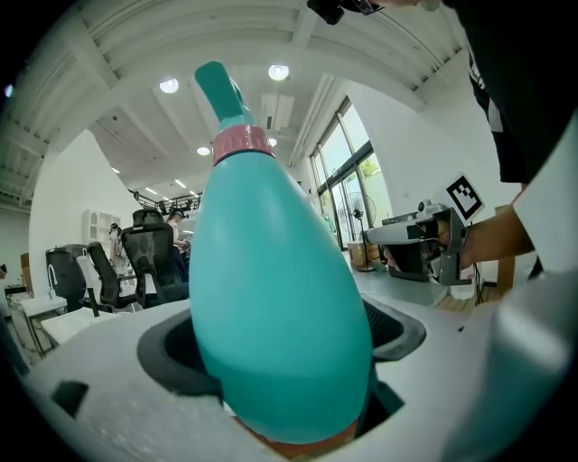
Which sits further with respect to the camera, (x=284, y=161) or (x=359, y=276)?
(x=284, y=161)

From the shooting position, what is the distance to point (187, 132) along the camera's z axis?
3838 millimetres

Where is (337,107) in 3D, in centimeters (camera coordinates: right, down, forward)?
(157.2, -403.1, 344.4)

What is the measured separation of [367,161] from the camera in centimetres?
310.7

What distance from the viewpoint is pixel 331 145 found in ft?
14.66

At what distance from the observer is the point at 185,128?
3.65 metres

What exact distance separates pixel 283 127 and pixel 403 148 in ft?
15.41

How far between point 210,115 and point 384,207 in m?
6.21

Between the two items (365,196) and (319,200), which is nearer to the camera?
(365,196)

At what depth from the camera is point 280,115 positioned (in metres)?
3.99

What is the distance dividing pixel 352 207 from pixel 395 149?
2.22 m

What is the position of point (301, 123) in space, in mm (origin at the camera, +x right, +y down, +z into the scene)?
(480, -4401, 4741)

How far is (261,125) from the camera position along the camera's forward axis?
4.50 meters

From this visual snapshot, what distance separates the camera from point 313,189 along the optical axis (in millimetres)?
6267

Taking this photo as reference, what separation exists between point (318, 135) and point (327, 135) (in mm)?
435

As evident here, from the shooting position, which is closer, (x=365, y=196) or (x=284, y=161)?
(x=365, y=196)

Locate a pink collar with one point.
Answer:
(242, 143)

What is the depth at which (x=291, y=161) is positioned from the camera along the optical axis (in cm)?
646.4
